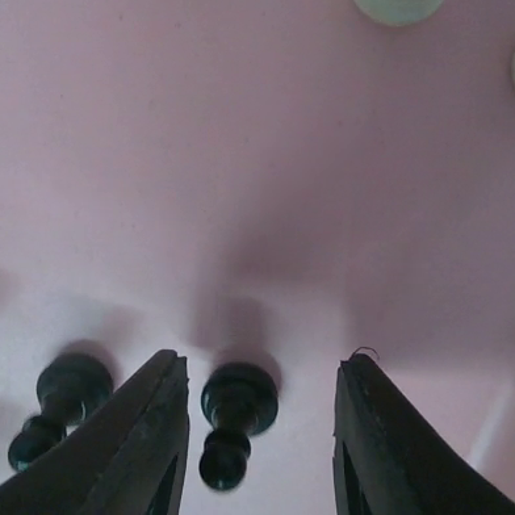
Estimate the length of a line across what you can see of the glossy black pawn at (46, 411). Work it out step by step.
Physical span ≈ 2.2 cm
Opposite edges: (12, 443), (99, 363)
Span in the image = √((99 - 12)² + (443 - 363)²) = 118 px
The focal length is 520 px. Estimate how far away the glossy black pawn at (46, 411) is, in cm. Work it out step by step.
Depth = focal length · physical span / span in the image = 520 · 2.2 / 118 = 9.7 cm
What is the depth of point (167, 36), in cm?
9.0
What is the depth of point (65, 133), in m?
0.096
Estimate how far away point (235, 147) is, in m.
0.094
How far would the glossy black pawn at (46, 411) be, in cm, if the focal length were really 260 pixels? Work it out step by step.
Depth = focal length · physical span / span in the image = 260 · 2.2 / 118 = 4.8 cm
